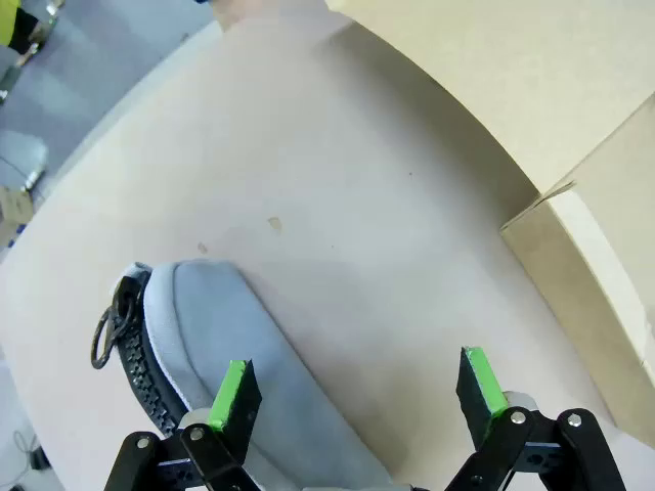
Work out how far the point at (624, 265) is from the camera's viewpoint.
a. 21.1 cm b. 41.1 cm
a
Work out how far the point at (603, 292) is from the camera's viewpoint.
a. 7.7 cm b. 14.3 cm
b
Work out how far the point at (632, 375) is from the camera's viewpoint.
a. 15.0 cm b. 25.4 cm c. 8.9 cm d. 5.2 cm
a
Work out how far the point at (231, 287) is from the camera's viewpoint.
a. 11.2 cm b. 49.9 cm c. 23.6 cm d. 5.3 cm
c
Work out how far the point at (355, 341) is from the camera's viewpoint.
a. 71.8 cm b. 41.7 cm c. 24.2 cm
c
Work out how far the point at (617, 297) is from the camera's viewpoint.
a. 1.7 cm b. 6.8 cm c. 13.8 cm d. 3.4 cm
c
